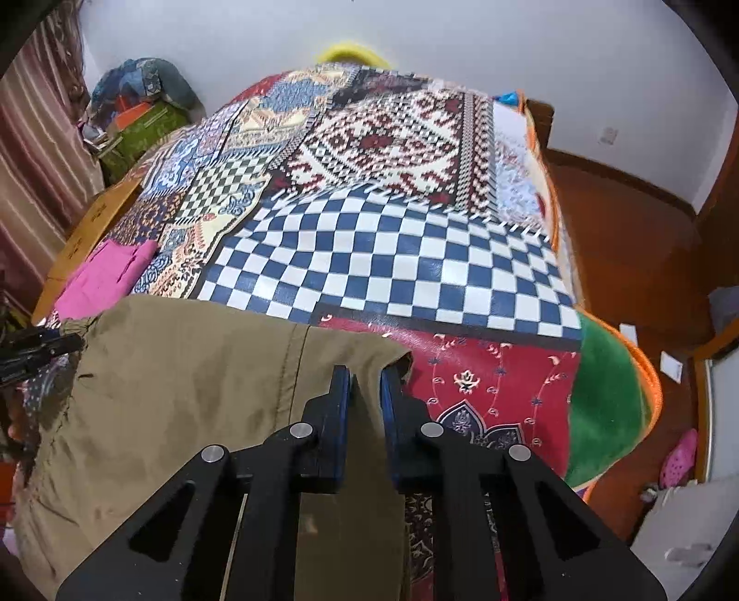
- the point at (x=439, y=252) distance from viewpoint: 17.5 cm
- farther item, the point at (x=309, y=470) vs the point at (x=387, y=238): the point at (x=387, y=238)
- the point at (x=153, y=475) distance from viewpoint: 10.1 cm
- nearest pick (the point at (x=299, y=195), the point at (x=409, y=437)): the point at (x=409, y=437)
- camera depth of the point at (x=303, y=262): 19.3 cm
- the point at (x=409, y=437) to the point at (x=303, y=262) straight line: 14.5 cm
- measured distance the point at (x=153, y=475) to the point at (x=439, y=252): 21.7 cm
